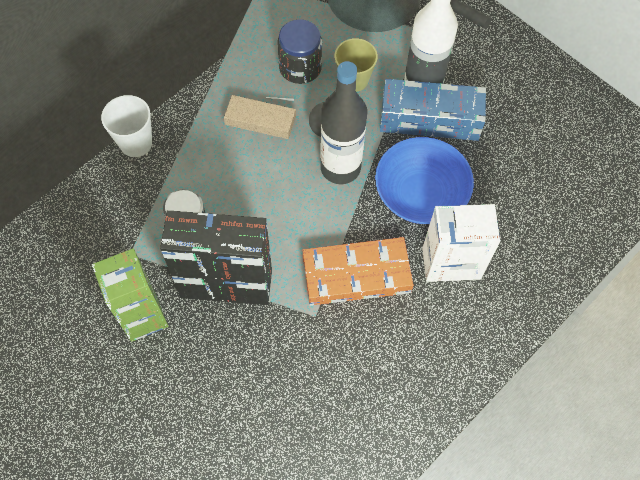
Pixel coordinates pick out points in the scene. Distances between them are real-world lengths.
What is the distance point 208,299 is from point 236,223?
223 mm

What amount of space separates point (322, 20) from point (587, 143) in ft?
1.88

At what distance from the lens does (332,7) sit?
1675 mm

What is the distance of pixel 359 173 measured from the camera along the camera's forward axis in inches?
60.37

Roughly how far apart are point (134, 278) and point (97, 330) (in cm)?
22.1

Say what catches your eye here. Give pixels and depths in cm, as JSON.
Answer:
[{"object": "bottle", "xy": [343, 129], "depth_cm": 135.4}, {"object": "jar", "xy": [300, 51], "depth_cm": 152.4}]

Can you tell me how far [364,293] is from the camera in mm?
1410

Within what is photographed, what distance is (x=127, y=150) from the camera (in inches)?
59.78

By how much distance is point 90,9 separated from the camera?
174.4cm

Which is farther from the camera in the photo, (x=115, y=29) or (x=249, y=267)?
(x=115, y=29)

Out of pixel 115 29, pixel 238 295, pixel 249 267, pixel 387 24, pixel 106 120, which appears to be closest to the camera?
pixel 249 267

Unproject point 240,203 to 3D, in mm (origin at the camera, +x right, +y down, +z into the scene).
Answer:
(-144, -66, 1508)

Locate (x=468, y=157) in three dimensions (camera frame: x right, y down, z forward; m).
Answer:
(0.278, -0.154, 1.554)

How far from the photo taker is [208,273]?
4.308ft

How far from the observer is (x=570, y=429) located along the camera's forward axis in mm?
2206

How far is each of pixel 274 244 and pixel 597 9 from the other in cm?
72.7

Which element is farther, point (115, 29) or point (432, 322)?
point (115, 29)

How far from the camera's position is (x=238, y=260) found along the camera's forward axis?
1.25 metres
